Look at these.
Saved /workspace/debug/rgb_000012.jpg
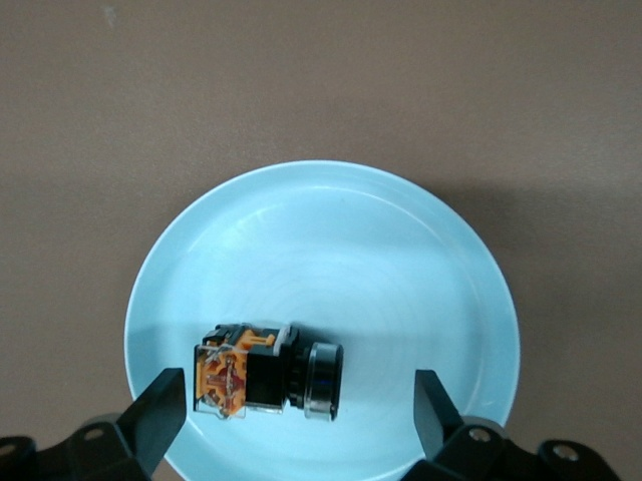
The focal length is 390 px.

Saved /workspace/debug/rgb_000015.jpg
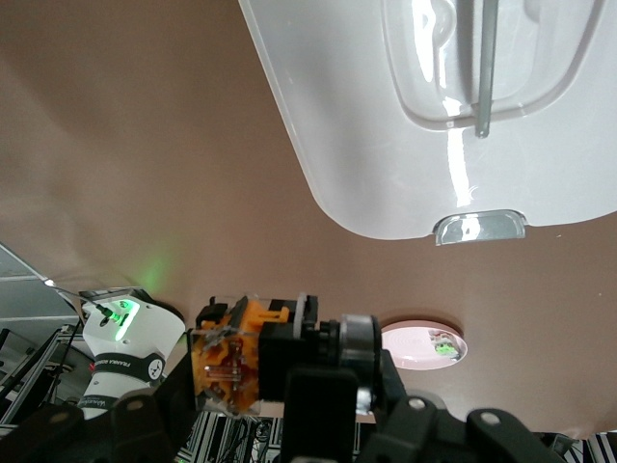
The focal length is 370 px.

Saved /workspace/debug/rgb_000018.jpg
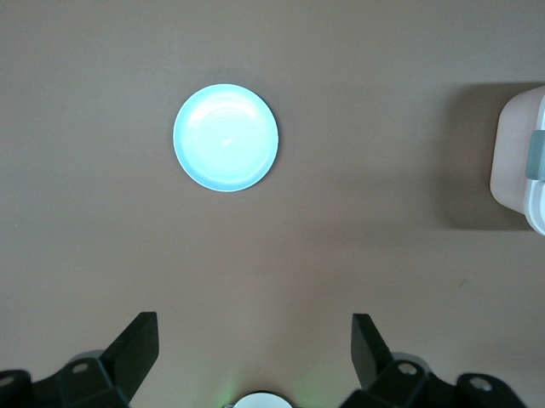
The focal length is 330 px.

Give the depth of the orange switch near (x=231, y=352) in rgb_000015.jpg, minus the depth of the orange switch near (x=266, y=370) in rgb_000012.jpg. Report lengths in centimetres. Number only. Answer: -4.4
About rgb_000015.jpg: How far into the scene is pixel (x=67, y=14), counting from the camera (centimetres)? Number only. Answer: 35.0
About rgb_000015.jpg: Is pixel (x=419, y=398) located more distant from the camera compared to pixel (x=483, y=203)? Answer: nope
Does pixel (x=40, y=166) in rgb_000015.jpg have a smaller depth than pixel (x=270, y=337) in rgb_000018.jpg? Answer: yep
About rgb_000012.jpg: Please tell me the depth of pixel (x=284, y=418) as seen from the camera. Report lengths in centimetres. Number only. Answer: 20.5
